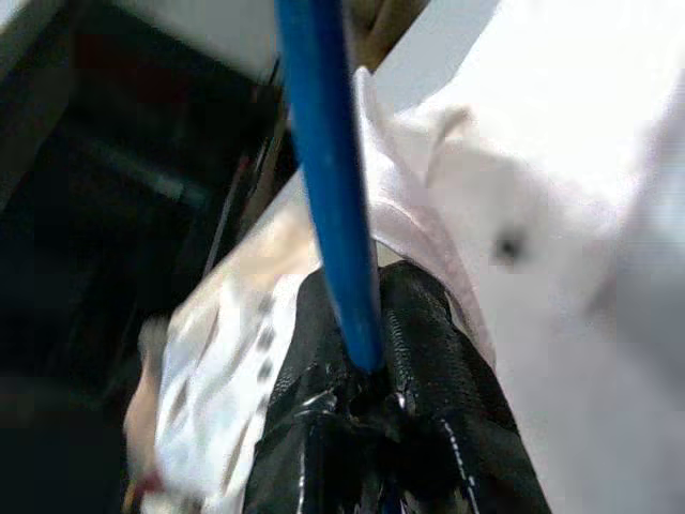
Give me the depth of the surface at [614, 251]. 19.2 cm.
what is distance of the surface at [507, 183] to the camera 25.4 cm.
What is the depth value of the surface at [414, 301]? 7.1 cm.
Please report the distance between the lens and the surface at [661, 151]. 19.3 cm.
